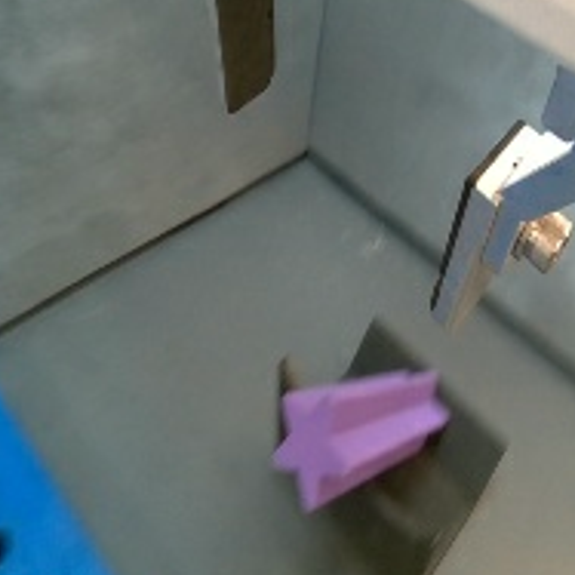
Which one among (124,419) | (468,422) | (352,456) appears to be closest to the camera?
(352,456)

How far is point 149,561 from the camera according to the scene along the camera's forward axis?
307 mm

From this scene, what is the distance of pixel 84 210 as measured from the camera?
0.436 m

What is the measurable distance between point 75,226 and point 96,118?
77 mm

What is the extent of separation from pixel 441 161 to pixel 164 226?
28.1cm

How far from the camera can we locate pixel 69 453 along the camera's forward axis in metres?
0.347

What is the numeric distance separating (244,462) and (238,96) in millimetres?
252

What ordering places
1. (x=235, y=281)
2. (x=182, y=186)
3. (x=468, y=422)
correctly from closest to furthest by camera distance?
(x=468, y=422)
(x=235, y=281)
(x=182, y=186)

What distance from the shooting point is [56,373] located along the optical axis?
0.385 meters

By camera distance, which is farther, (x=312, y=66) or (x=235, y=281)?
(x=312, y=66)

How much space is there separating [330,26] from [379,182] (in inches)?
6.70

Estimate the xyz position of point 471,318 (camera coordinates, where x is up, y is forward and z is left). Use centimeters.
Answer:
(-2.1, 43.7, -17.0)

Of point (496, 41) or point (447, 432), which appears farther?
point (496, 41)

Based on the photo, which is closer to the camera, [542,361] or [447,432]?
[447,432]

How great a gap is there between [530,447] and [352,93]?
1.107 feet

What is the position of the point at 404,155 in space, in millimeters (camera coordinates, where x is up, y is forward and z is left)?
(105, 504, -124)

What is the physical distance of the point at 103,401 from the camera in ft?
1.222

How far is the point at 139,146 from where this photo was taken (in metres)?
0.463

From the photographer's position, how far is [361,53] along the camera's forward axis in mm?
547

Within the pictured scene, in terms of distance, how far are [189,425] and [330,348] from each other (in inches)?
4.94

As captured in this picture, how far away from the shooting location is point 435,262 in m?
0.476

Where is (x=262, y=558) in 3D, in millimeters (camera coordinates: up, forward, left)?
(-130, 311, 16)

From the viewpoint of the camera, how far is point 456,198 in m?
0.467
